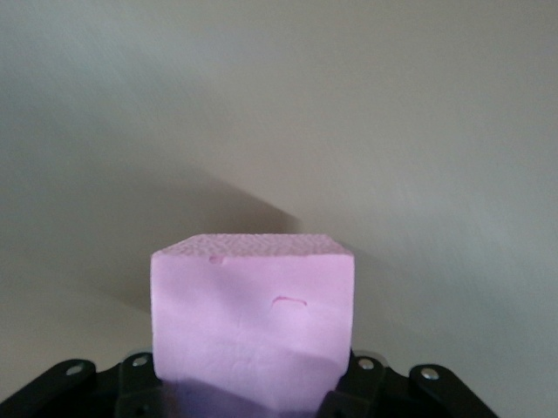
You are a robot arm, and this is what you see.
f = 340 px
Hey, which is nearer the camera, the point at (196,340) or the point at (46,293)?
The point at (196,340).
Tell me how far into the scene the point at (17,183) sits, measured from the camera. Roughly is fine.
17cm.
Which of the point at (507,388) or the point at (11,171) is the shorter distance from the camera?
The point at (11,171).
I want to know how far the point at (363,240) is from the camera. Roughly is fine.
18cm.
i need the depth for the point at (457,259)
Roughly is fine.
19cm.
